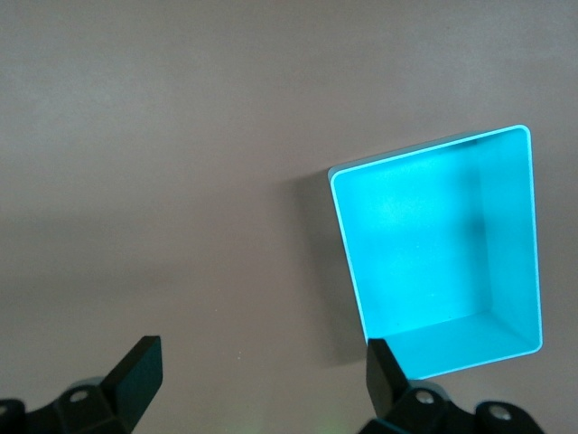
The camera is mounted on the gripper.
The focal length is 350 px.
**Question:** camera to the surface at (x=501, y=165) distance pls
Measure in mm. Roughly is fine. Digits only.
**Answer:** 487

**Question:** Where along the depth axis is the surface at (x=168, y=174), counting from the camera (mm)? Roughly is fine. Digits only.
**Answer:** 501

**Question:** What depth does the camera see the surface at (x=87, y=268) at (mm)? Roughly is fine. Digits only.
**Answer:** 532

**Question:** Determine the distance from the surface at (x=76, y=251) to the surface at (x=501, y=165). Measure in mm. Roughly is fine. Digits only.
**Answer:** 634

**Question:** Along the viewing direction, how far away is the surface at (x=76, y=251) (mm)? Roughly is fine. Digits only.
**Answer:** 525

